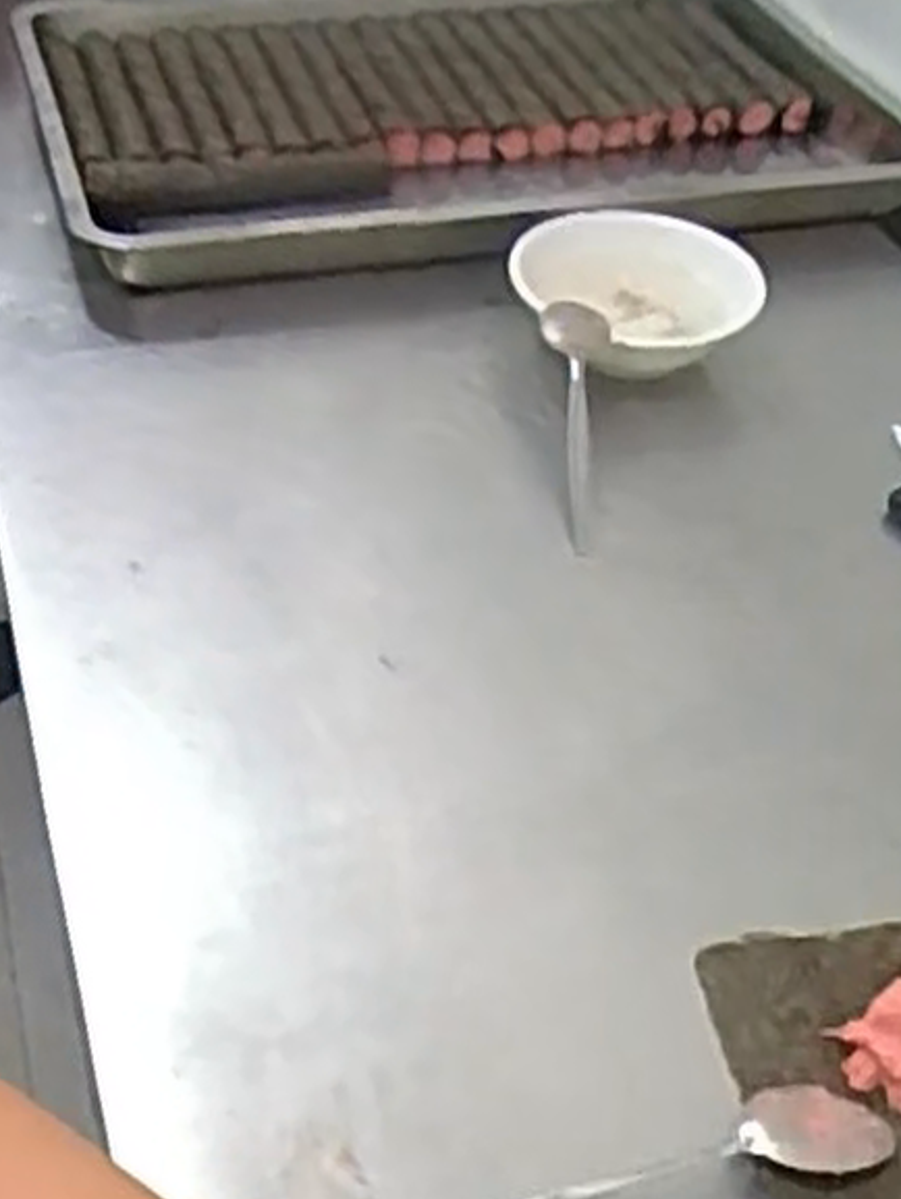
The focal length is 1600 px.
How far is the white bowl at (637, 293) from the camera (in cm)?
93.5
